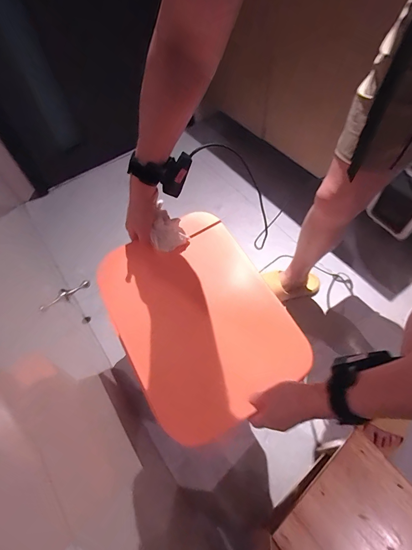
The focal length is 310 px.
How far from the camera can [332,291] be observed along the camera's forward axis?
39.92 inches

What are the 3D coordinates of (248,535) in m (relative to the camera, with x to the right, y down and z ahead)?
(0.100, 0.611, 0.736)

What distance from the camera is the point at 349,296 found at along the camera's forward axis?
1.000 m

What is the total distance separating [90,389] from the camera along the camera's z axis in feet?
2.498

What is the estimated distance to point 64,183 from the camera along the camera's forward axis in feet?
4.411

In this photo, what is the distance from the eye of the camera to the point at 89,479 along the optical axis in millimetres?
693

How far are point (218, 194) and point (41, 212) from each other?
724 millimetres

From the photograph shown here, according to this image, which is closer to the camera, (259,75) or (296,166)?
(259,75)

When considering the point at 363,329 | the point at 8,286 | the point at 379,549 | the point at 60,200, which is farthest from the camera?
the point at 60,200

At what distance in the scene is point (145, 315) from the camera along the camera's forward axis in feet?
1.705

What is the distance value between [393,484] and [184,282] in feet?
1.607

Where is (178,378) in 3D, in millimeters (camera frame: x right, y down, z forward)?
(-42, 156, 474)

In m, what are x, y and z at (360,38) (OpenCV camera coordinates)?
(0.508, -0.777, 1.031)

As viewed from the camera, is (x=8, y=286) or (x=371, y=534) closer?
(x=371, y=534)

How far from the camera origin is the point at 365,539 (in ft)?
1.629

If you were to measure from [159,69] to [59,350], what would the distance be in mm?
1059

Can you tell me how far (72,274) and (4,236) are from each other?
34.1 centimetres

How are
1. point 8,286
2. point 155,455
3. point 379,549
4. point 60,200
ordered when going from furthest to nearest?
1. point 60,200
2. point 8,286
3. point 155,455
4. point 379,549

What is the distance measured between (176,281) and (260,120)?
850mm

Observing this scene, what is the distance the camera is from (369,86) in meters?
0.510

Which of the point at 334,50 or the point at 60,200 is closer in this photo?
the point at 334,50

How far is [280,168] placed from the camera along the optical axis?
1212 millimetres

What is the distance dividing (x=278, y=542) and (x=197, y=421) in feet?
0.830
